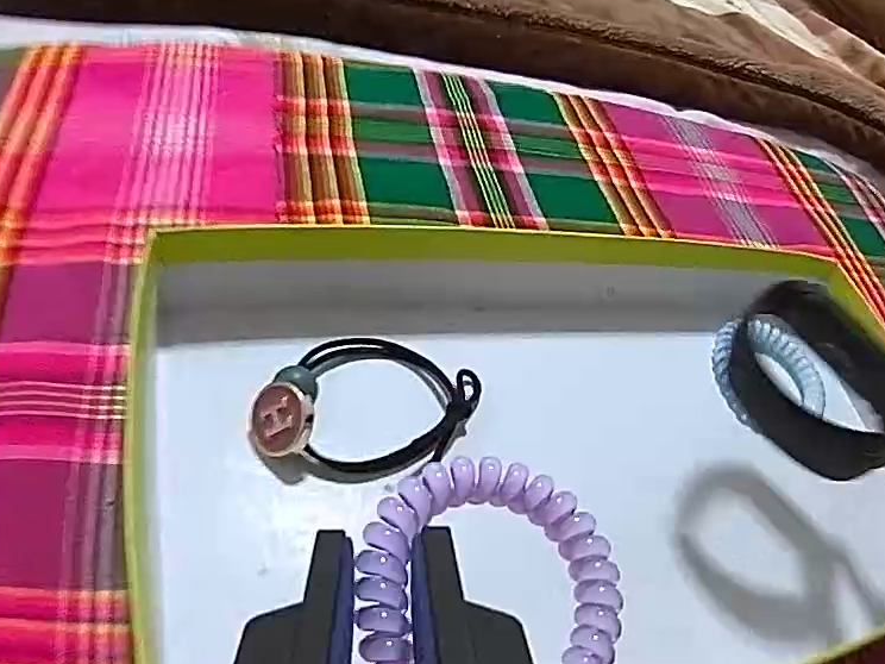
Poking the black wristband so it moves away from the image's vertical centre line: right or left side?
Right
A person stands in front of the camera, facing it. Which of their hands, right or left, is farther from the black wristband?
Left
